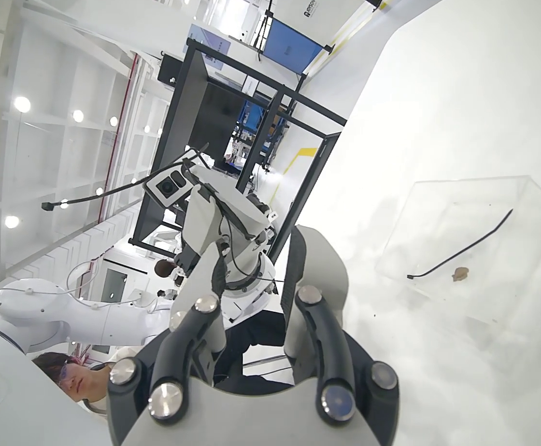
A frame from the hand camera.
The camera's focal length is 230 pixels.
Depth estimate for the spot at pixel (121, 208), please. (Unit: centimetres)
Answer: 410.9
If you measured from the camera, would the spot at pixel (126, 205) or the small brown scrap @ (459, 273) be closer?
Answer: small brown scrap @ (459, 273)
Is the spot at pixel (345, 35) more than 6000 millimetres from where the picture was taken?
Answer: no
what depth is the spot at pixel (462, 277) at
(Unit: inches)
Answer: 7.6
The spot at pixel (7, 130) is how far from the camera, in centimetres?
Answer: 206.7
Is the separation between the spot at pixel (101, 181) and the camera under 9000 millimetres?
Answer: yes
